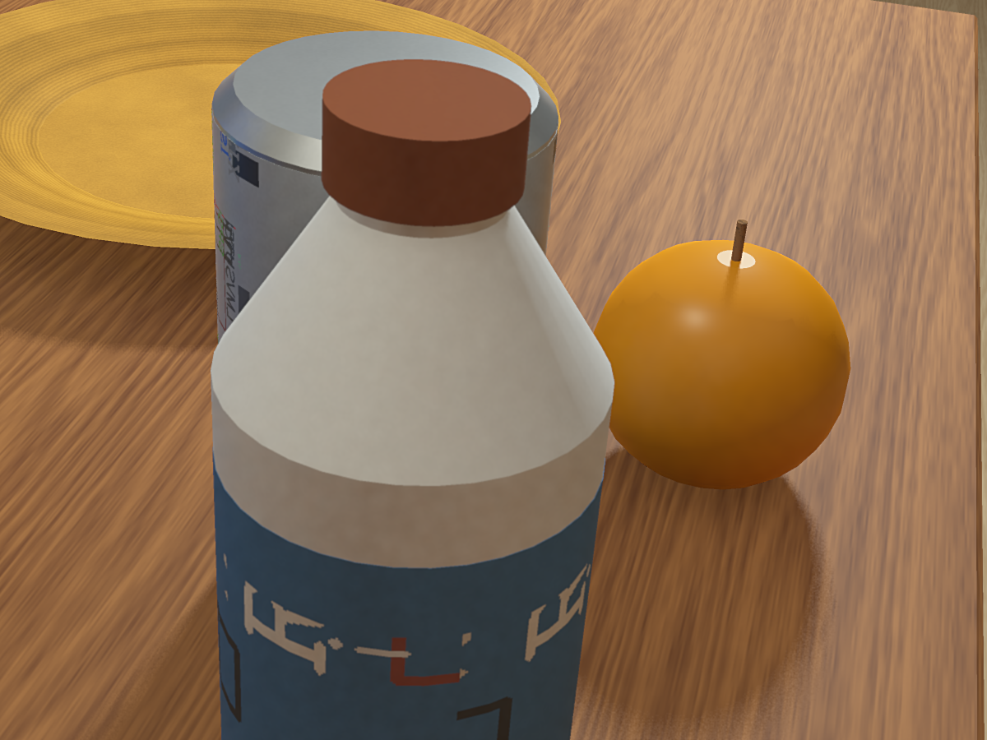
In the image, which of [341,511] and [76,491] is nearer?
[341,511]

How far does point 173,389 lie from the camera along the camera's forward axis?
434 millimetres

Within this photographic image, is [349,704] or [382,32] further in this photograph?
[382,32]

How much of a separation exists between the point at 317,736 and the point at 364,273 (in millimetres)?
78

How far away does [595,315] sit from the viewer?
48.3 centimetres

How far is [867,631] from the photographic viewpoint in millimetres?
368

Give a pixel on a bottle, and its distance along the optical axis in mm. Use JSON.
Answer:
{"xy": [409, 438], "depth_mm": 228}

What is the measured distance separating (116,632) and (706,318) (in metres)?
0.151

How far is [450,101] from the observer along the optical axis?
0.755ft

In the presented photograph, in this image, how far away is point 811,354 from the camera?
0.380 meters

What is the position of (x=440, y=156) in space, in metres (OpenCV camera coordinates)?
(-0.007, -0.029, 0.219)

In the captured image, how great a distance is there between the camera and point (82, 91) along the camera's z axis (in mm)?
590

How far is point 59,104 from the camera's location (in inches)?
22.76

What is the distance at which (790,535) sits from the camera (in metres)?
0.397

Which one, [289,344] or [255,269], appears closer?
[289,344]

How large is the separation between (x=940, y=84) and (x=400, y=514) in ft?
1.634

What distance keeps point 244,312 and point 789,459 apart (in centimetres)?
18.0

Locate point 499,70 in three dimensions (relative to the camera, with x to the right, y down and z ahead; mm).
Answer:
(1, -59, 316)
